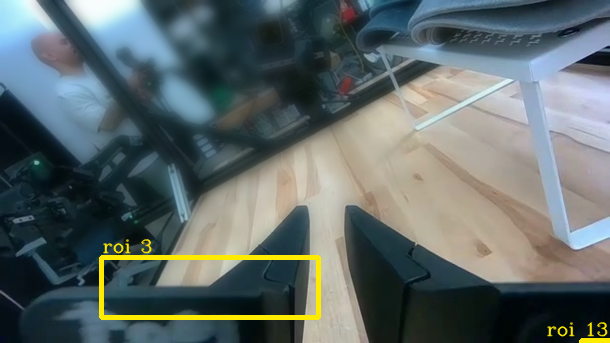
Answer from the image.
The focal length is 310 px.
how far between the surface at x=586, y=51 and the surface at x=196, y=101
232.2 cm.
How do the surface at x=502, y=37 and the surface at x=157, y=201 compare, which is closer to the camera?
The surface at x=502, y=37.
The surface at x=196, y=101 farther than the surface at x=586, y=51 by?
208.3 cm.
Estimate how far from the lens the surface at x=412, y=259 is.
6.8 cm.
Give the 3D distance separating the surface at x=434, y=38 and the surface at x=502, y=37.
5.3 cm.
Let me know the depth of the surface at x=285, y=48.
56.8 cm.
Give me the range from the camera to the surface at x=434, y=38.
24.9 cm.
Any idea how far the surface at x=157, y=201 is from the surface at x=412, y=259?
94.3 cm.
